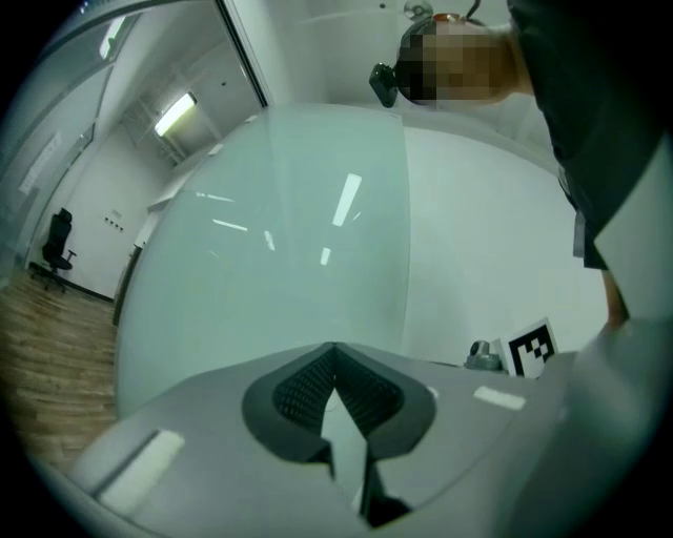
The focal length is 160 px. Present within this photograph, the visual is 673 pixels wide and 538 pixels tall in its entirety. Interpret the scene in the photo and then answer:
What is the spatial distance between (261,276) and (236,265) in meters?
0.086

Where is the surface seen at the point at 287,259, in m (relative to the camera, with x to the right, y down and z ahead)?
(-0.125, -0.018, 0.399)

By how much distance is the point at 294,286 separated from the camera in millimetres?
376

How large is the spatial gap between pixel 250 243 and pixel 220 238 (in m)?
0.112

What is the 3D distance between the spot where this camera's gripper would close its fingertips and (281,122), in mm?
1010

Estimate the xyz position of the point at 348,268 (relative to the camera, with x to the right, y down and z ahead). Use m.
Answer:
(0.031, 0.007, 0.392)

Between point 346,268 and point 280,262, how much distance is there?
17.0 cm

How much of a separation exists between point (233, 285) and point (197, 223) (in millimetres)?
285

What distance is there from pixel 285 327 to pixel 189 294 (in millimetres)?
309

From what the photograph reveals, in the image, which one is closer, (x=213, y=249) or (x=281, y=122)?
(x=213, y=249)

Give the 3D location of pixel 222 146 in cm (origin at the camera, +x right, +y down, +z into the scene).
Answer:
(-54.8, -57.6, 55.9)

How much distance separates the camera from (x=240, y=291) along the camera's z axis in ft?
1.208

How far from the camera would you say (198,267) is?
384 mm

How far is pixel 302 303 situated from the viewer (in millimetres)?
364

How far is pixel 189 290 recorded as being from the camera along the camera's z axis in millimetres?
361

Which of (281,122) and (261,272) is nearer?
(261,272)

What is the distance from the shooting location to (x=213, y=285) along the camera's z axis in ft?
1.213

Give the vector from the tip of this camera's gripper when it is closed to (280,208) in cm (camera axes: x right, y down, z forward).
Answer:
(-17.7, -22.6, 34.0)

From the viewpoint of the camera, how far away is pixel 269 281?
38.0 centimetres

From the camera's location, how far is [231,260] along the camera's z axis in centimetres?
39.4

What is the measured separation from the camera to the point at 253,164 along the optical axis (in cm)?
51.9

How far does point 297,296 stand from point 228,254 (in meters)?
0.237
